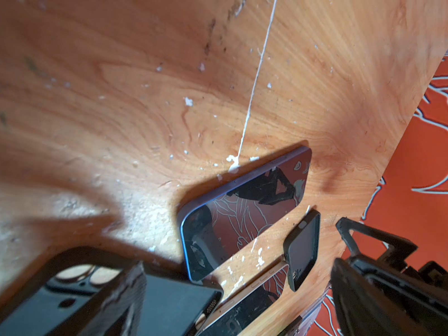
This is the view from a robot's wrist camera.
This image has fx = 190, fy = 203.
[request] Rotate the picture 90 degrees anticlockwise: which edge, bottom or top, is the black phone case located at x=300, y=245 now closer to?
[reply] Top.
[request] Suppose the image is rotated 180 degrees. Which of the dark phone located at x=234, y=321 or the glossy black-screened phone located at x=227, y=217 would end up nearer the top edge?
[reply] The dark phone.
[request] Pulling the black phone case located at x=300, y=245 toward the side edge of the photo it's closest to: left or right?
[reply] Right.
